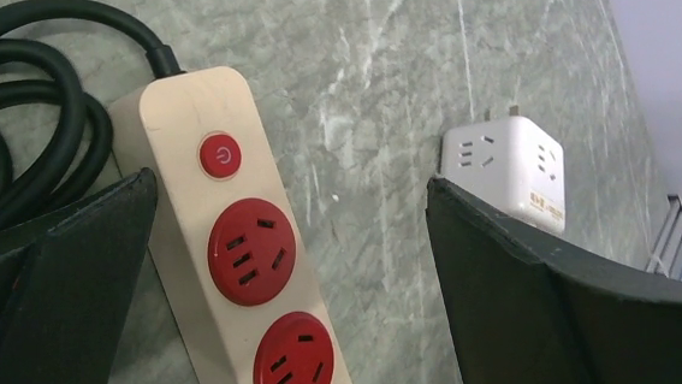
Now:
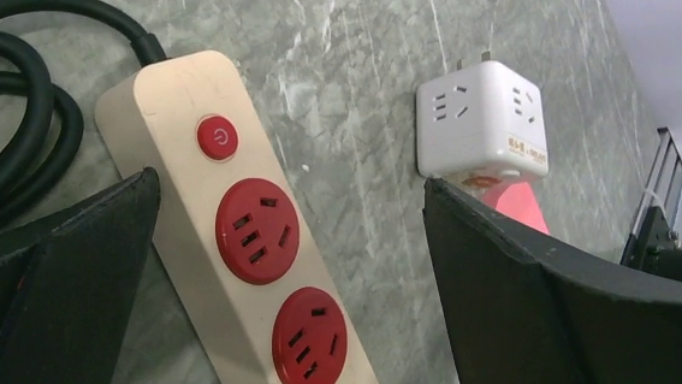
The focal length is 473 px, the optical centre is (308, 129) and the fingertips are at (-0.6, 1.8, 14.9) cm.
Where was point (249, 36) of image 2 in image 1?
[298, 68]
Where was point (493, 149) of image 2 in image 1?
[515, 202]
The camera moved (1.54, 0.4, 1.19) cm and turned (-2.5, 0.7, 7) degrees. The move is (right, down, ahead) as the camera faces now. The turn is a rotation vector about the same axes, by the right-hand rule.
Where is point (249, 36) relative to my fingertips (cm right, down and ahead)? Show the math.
Same point in image 1: (298, 68)
Lens distortion: small
With the camera's turn undone = (298, 68) rotated by (2.5, -0.7, -7) degrees = (283, 49)
Disparity in x = 283 - 249 = 34 px
Pixels from centre = 283 - 308 = -25 px
Depth = (focal length * move right - pixels from centre * move ahead) / disparity = (473 * 1.54 - (-25) * 1.19) / 34 = (728.42 - (-29.75)) / 34 = 758.17 / 34 = 22.3 cm
Right of the camera = (x - centre x) * depth / focal length = (249 - 308) * 22.3 / 473 = -2.8 cm
Down from the camera = (y - centre y) * depth / focal length = (36 - 129) * 22.3 / 473 = -4.4 cm
Offset = (right, down, depth) - fingertips = (-2.8, -4.4, 22.3) - (-0.6, 1.8, 14.9) = (-2.2, -6.2, 7.4) cm
Between the fingers? no
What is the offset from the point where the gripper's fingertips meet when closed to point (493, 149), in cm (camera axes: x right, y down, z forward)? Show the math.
Same point in image 1: (515, 202)
Lens distortion: small
With the camera's turn undone = (515, 202) rotated by (2.5, -0.7, -7) degrees = (513, 156)
Disparity in x = 513 - 493 = 20 px
Pixels from centre = 513 - 308 = 205 px
Depth = (focal length * move right - pixels from centre * move ahead) / disparity = (473 * 1.54 - 205 * 1.19) / 20 = (728.42 - 243.95) / 20 = 484.47 / 20 = 24.2 cm
Right of the camera = (x - centre x) * depth / focal length = (493 - 308) * 24.2 / 473 = 9.5 cm
Down from the camera = (y - centre y) * depth / focal length = (149 - 129) * 24.2 / 473 = 1.0 cm
Offset = (right, down, depth) - fingertips = (9.5, 1.0, 24.2) - (-0.6, 1.8, 14.9) = (10.1, -0.8, 9.3) cm
Between the fingers? no
